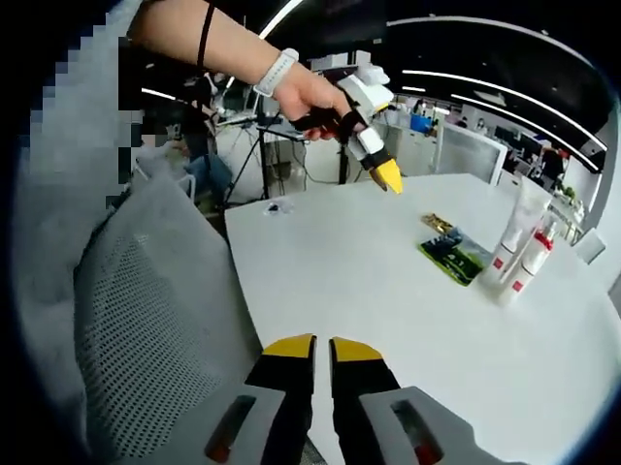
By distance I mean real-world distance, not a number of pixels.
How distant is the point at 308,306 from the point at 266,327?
5.6 centimetres

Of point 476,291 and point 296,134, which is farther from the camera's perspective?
point 296,134

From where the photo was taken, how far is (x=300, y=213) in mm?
404

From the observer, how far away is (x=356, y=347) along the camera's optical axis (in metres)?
0.09

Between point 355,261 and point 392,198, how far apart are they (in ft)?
0.86

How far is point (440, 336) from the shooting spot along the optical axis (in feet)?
0.65

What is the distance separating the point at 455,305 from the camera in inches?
9.22

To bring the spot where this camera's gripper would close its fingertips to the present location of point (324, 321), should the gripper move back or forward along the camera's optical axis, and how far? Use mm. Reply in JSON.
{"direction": "forward", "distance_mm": 94}

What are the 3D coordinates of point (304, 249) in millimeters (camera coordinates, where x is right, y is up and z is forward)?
(-30, -11, 318)

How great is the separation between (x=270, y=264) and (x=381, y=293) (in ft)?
0.53

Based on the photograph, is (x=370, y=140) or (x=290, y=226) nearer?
(x=370, y=140)

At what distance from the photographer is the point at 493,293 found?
0.24 metres

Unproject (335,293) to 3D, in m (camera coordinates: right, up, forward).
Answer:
(0.015, -0.064, 0.254)

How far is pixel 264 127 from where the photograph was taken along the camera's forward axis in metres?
0.65

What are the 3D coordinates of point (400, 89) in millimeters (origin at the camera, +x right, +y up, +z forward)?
(2098, 4182, 4169)

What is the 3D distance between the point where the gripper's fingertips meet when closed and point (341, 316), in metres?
0.10

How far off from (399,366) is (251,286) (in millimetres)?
204

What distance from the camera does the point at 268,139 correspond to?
141.2 centimetres

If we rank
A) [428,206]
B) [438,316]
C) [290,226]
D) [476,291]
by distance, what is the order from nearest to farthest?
[438,316] < [476,291] < [290,226] < [428,206]

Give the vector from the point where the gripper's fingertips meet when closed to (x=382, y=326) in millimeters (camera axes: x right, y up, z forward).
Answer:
(57, -42, 87)

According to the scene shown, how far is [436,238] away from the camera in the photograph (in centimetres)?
35.2

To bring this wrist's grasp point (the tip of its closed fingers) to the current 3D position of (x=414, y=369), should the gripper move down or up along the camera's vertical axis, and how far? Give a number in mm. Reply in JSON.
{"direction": "down", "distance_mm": 79}

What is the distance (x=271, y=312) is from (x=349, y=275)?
0.383 ft

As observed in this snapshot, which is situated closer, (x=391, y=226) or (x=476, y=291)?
(x=476, y=291)

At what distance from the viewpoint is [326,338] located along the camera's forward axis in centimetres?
20.3

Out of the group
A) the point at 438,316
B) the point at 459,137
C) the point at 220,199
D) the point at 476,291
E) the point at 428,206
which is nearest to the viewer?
the point at 438,316

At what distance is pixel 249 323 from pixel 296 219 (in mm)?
215
